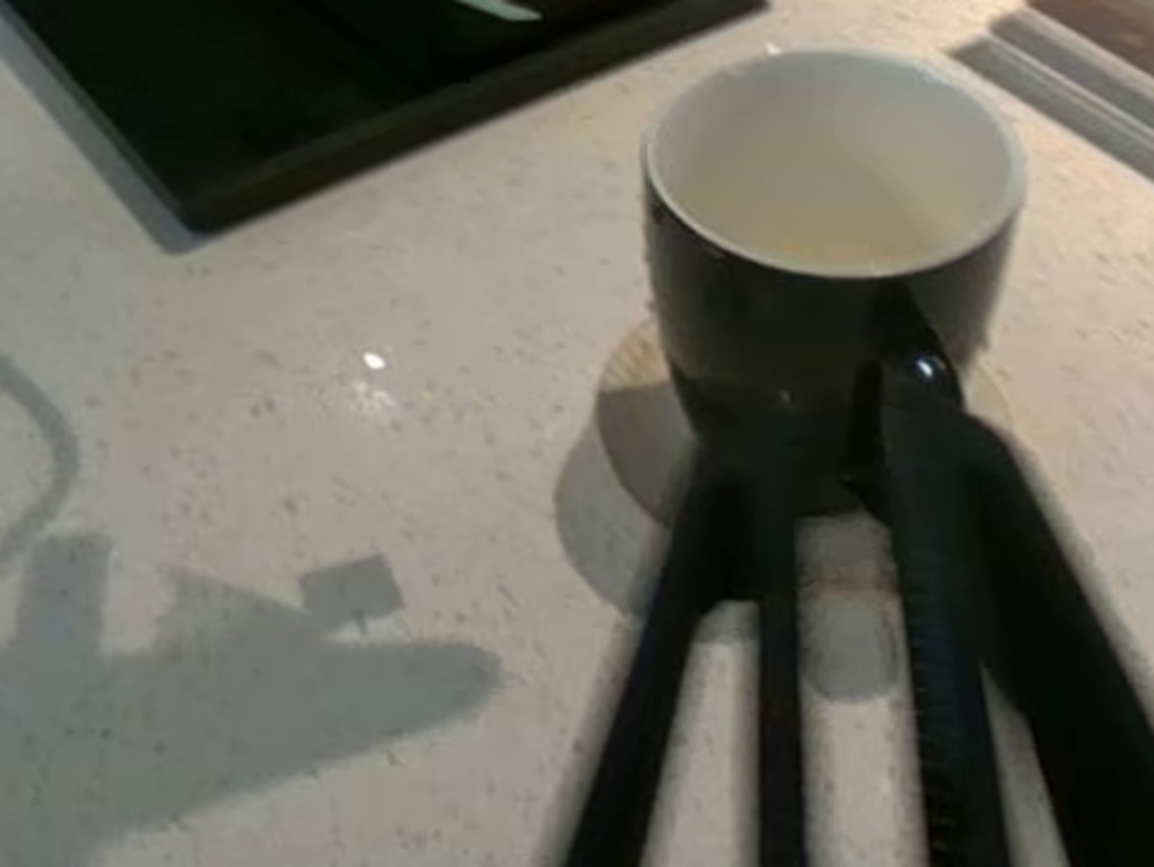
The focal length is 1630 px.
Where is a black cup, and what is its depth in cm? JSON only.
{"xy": [830, 162], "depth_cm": 41.8}
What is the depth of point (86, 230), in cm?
51.4
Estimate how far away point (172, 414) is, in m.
0.462
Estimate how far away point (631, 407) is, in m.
0.462
